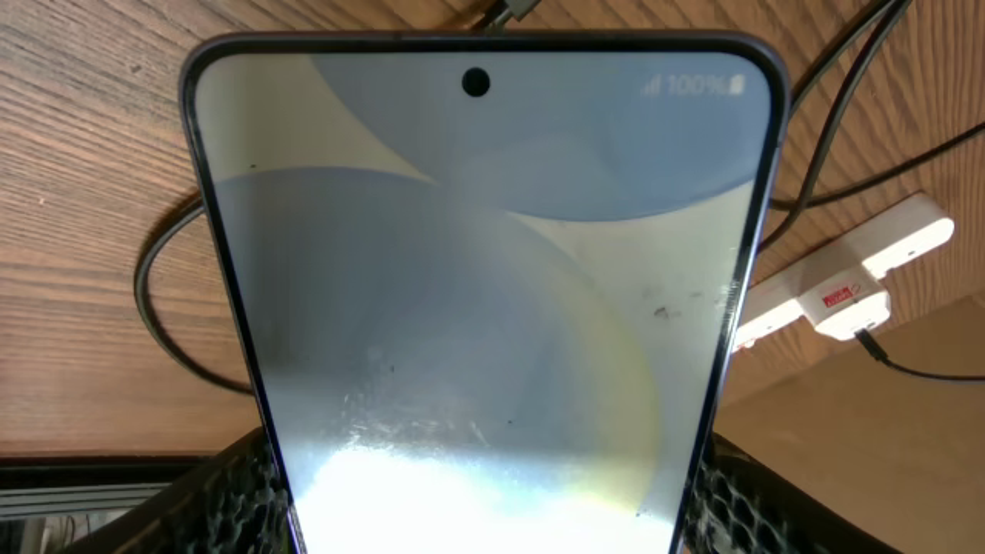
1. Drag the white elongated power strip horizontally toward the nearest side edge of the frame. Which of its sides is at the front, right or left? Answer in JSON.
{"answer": "right"}
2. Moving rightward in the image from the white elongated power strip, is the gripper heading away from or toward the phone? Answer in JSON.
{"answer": "away from"}
